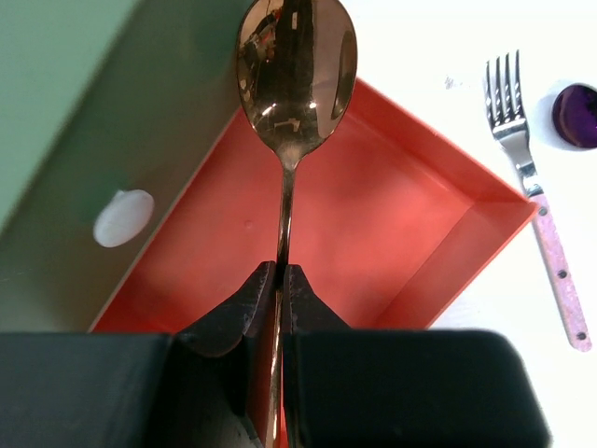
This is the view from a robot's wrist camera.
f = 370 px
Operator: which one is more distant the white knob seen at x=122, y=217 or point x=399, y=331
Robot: The white knob seen at x=122, y=217, by depth.
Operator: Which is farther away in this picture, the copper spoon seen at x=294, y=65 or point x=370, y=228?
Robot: It's point x=370, y=228.
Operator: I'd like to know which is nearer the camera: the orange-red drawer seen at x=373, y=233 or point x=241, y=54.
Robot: Point x=241, y=54 is nearer the lens.
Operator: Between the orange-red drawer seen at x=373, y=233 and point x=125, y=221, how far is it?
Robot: Around 5.6 in.
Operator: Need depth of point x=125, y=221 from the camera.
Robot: I'd estimate 4.5 in.
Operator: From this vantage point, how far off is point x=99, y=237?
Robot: Point x=99, y=237 sits about 4.3 in away.
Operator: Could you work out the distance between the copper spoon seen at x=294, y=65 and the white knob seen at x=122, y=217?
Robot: approx 2.7 in
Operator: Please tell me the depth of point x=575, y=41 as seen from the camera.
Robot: About 9.9 in from the camera.
